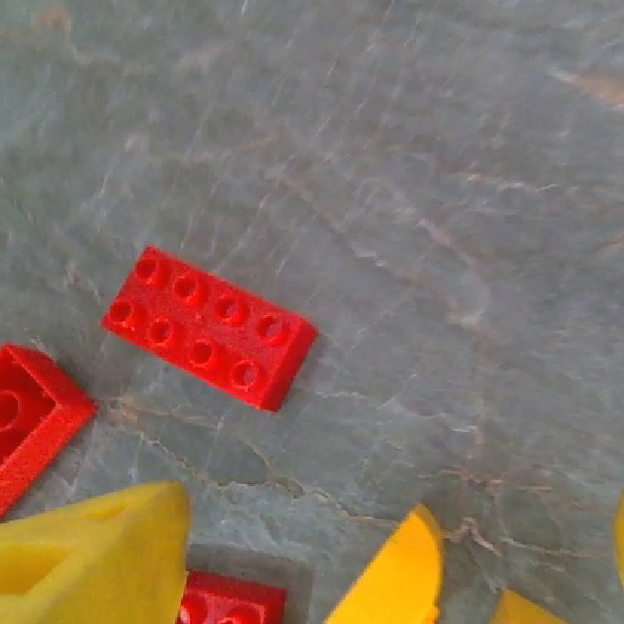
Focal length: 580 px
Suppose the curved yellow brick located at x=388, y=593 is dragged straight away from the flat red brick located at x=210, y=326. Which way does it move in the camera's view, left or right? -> Right
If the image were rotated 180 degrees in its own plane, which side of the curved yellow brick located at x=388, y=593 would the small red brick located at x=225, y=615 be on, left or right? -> Right
